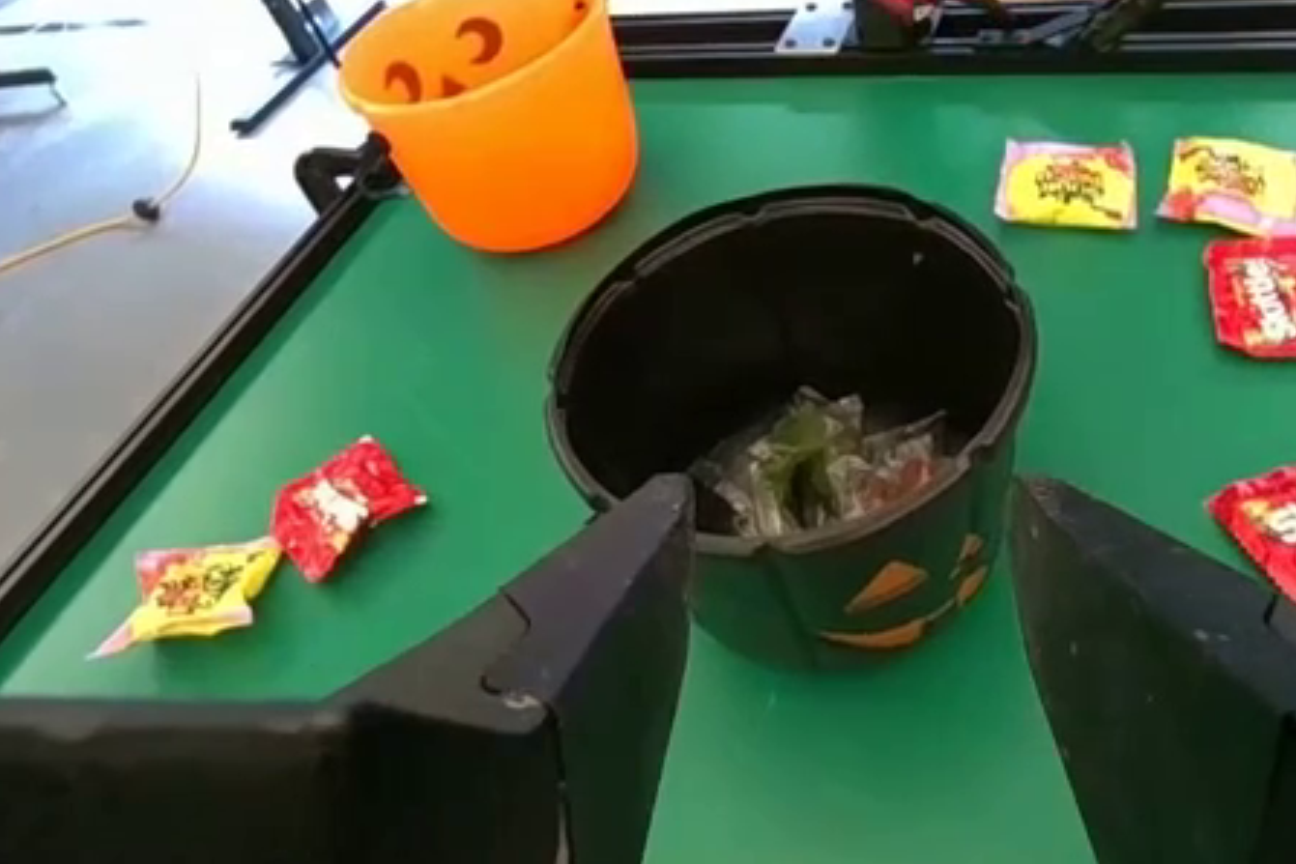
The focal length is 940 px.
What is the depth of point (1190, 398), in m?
0.44
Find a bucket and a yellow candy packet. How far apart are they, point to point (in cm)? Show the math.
Bucket: at (532, 189), depth ≈ 57.7 cm
Yellow candy packet: at (1065, 181), depth ≈ 55.3 cm
Gap in the image plane ≈ 32.0 cm
Depth gap = 57.7 − 55.3 = 2.4 cm
Straight-line distance = √(gap in the image plane² + depth gap²) = √(32.0² + 2.4²) = 32.1 cm
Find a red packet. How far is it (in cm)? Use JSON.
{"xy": [358, 491], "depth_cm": 50.1}
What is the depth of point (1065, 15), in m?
0.65
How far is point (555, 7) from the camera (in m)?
0.64
